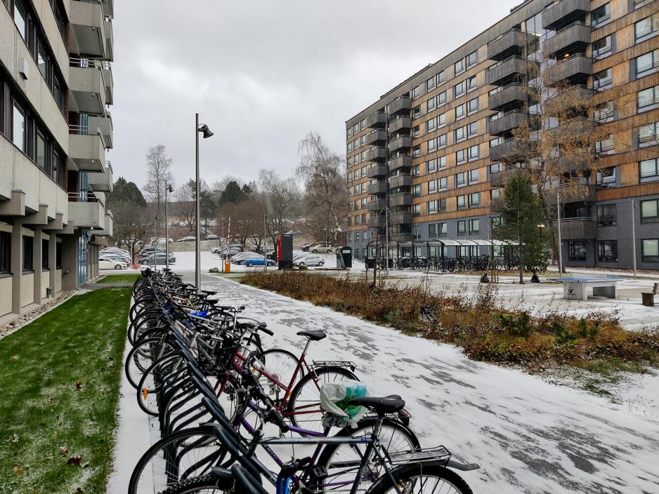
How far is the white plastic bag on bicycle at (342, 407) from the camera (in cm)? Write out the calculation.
Endpoints: (319, 395), (367, 395)
Actual size ≈ 27.7 cm
Apparent size = 367 − 319 = 48 px
Focal length ≈ 460 px
Depth = focal length × actual size ÷ apparent size = 460 × 27.7 ÷ 48 = 265.5 cm
